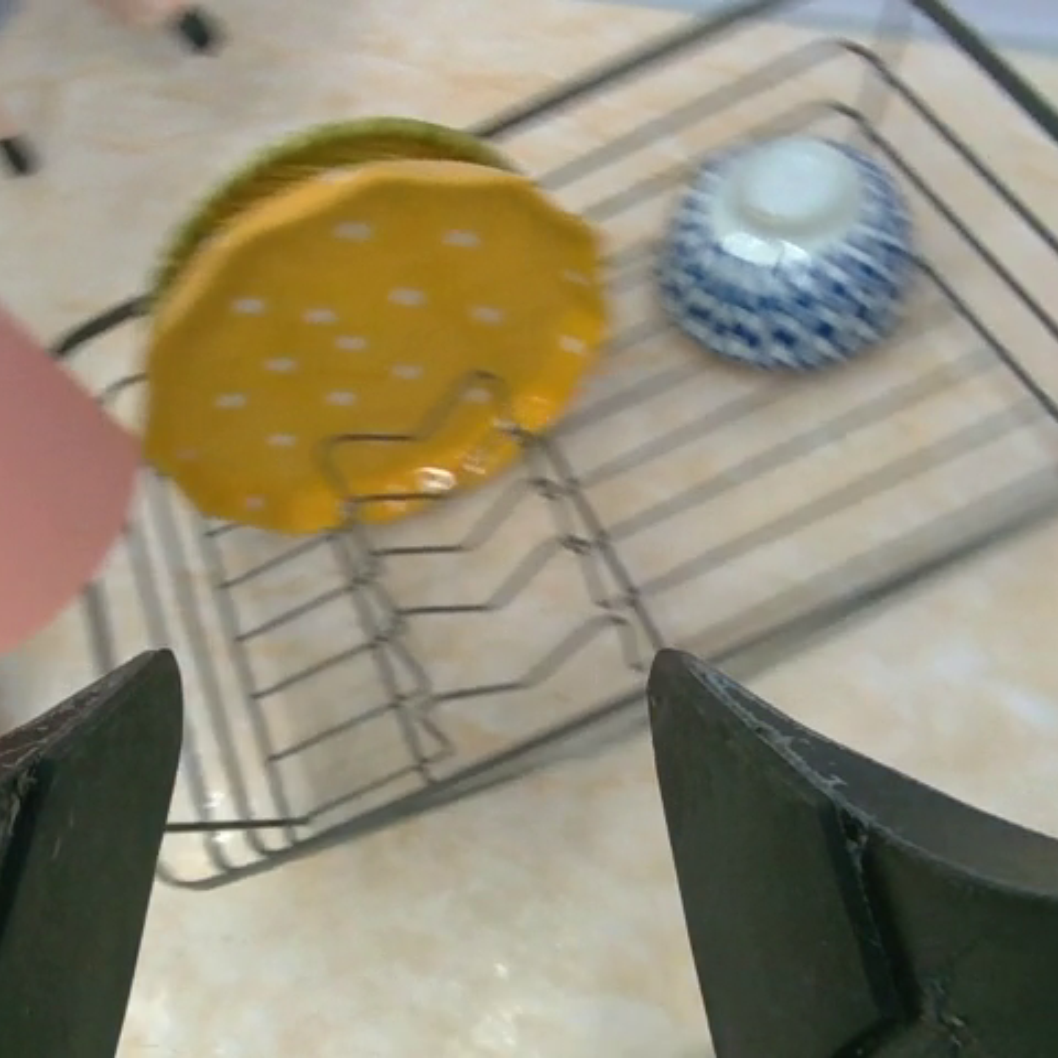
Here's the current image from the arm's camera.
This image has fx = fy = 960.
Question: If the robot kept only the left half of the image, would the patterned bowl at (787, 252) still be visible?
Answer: no

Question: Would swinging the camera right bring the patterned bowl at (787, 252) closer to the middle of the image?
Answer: yes

